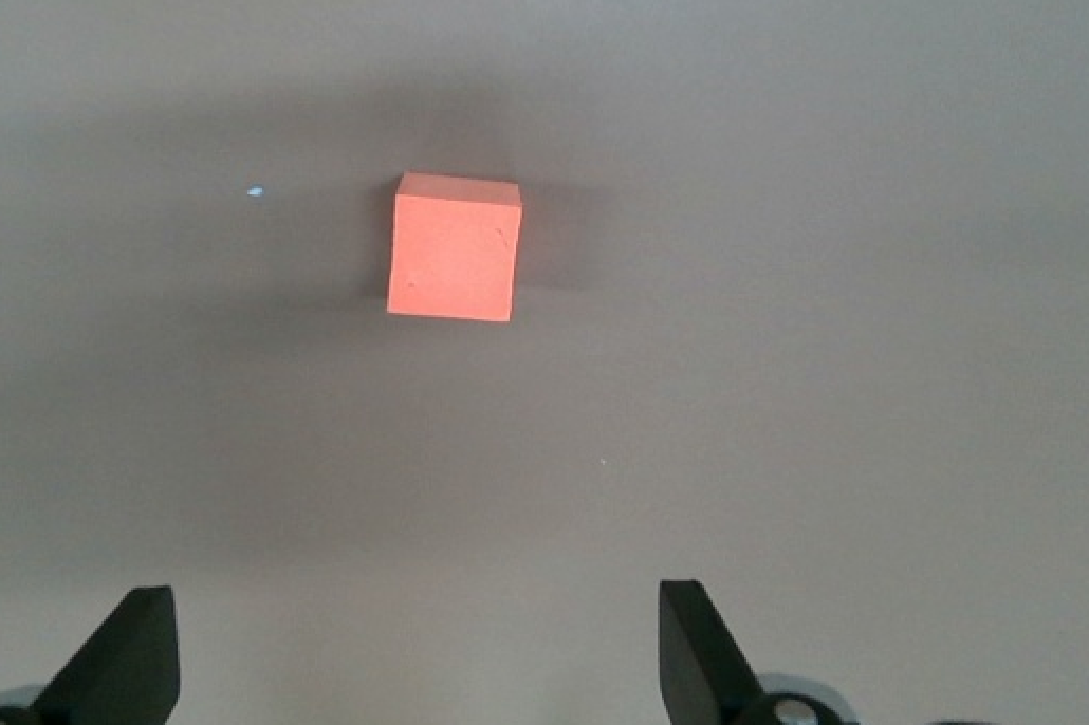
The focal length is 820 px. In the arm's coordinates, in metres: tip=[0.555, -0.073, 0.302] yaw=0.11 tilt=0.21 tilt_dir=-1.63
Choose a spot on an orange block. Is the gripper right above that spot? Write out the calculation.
Orange block: at (455, 248)
Going straight down, the gripper lands at: (462, 258)
Error right in the picture ≈ -0.003 m
Error up in the picture ≈ 0.005 m
Picture right, in the arm's axes = (cos(yaw), sin(yaw)) = (cos(0.11), sin(0.11)) = (0.994, 0.110)
Picture up, in the arm's axes = (-sin(yaw), cos(yaw)) = (-0.110, 0.994)
Move = error right × picture right + error up × picture up = -0.003 × (0.994, 0.110) + 0.005 × (-0.110, 0.994) = (-0.004, 0.005) m
Goal = tip + move = (0.555, -0.073) + (-0.004, 0.005) = (0.551, -0.068) m
Distance to move = √((-0.004)² + 0.005²) = 0.006 m
Lined up (within 0.02 m)? 0.006 < 0.02, so yes
